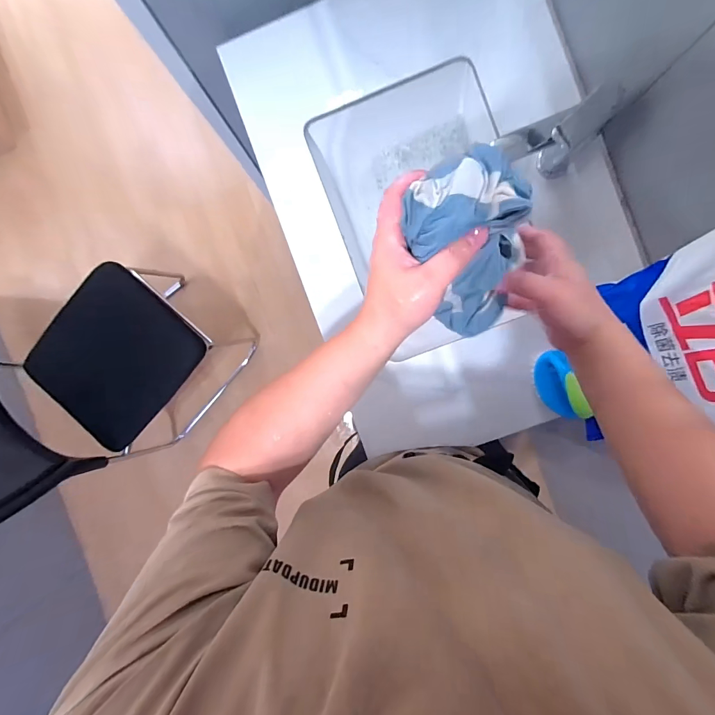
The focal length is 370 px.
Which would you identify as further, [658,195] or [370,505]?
[658,195]

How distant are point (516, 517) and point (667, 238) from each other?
44.5 cm

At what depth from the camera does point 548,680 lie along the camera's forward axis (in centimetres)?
19.5

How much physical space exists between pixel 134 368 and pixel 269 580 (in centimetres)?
109.4

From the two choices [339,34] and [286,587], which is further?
[339,34]

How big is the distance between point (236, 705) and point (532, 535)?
0.225 m

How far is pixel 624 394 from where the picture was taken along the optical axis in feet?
1.021

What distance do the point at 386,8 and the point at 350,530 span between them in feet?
2.525

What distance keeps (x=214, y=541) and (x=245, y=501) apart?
0.046 m

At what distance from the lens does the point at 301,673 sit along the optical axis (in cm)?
20.1

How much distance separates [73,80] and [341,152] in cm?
146.3

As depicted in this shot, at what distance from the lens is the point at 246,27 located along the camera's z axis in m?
0.674

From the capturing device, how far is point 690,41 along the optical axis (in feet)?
1.221

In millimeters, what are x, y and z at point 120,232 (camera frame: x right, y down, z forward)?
(-956, -504, 1471)

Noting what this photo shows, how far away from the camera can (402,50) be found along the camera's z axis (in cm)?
61.4

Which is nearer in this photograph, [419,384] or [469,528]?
[469,528]

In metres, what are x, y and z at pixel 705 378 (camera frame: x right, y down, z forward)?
(0.416, 0.026, 0.438)

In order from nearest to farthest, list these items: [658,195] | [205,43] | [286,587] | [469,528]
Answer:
1. [286,587]
2. [469,528]
3. [658,195]
4. [205,43]

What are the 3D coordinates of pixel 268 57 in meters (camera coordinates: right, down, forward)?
(-0.150, -0.503, 0.613)

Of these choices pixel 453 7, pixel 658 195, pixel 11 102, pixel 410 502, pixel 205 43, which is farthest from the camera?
pixel 11 102

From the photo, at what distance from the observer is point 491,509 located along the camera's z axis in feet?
1.053

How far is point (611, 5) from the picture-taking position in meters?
0.435

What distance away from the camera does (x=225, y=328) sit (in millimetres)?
1576
